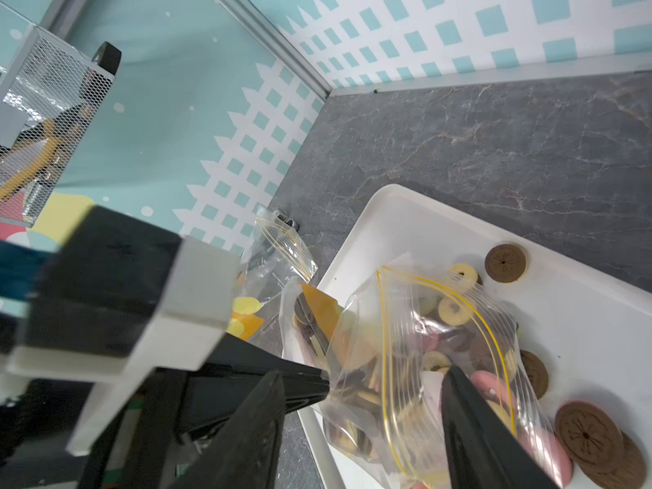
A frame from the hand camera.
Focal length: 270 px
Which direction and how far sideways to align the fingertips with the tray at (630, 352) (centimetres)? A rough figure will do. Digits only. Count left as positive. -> -16
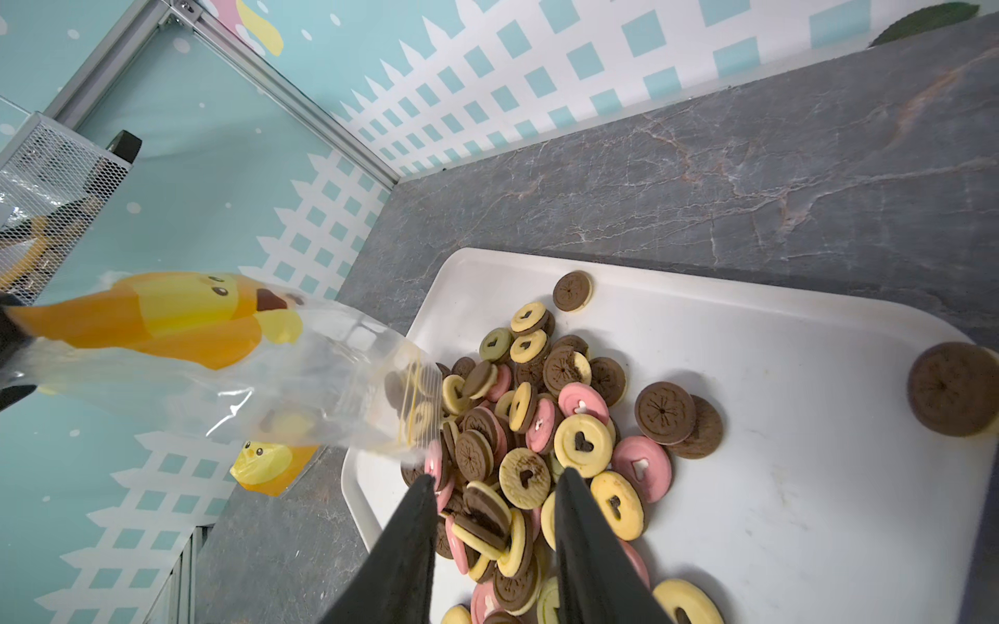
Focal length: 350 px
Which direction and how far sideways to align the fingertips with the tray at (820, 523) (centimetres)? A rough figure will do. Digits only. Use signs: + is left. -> -13
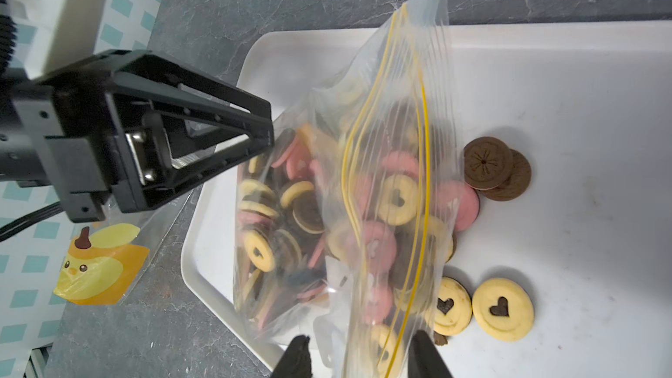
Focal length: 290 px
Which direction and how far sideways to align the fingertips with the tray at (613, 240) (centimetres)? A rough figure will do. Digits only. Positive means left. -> -13
